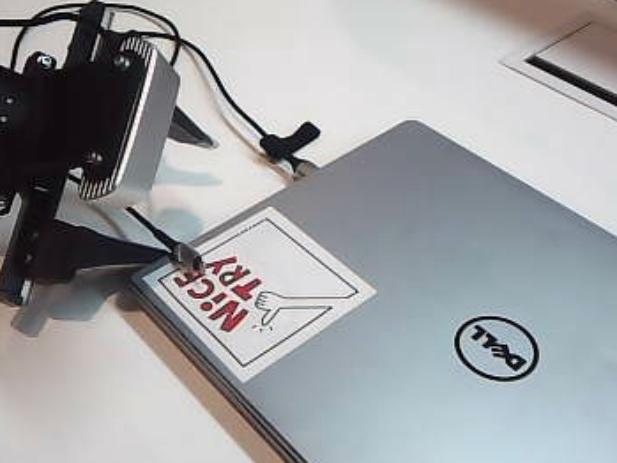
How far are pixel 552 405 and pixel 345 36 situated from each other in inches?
15.12

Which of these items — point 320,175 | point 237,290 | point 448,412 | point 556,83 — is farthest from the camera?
point 556,83

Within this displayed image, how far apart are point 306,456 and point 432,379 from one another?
0.074m

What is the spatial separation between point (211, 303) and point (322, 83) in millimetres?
251

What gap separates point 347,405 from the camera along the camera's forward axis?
0.379m

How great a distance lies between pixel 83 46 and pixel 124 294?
0.453ft

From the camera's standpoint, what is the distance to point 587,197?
1.718 feet

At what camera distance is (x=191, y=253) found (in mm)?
443

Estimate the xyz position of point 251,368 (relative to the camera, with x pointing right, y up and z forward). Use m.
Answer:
(-0.028, -0.067, 0.392)

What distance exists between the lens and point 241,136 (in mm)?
564

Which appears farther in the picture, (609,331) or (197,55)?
(197,55)

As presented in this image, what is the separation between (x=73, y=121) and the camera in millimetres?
366

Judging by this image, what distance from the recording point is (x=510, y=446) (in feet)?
1.204

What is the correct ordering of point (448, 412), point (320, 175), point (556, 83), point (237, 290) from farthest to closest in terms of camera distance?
1. point (556, 83)
2. point (320, 175)
3. point (237, 290)
4. point (448, 412)

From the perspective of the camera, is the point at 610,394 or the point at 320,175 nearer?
the point at 610,394

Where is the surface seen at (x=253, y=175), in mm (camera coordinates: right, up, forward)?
(-36, 37, 531)

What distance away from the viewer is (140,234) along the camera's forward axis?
487mm

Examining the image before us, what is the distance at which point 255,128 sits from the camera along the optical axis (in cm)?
56.8

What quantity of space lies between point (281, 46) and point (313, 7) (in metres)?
0.069

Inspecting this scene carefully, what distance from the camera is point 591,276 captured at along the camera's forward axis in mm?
444

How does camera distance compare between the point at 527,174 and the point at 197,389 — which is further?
the point at 527,174

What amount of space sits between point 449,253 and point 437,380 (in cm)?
8.8

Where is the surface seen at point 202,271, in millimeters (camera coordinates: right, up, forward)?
(-58, -22, 438)
